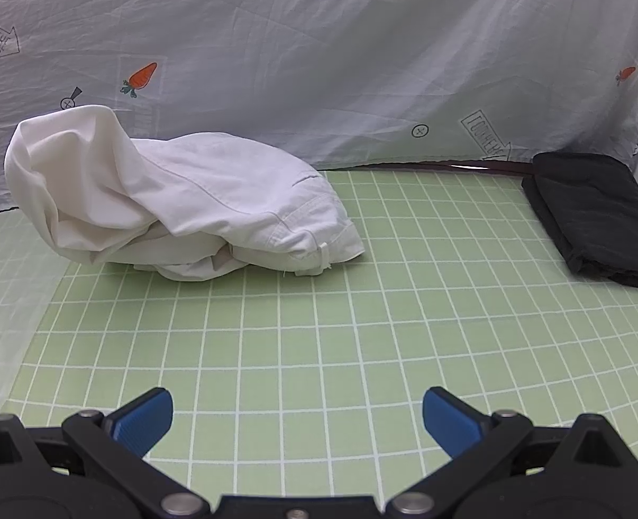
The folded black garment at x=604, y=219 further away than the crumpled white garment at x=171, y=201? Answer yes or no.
Yes
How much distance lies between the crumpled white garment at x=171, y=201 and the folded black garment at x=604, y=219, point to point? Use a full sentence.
The folded black garment at x=604, y=219 lies at a distance from the crumpled white garment at x=171, y=201 of about 604 mm.
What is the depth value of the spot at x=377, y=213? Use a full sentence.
The spot at x=377, y=213 sits 546 mm from the camera.
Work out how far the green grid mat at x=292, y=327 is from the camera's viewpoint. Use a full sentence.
From where the picture was taken, the green grid mat at x=292, y=327 is about 389 mm away.
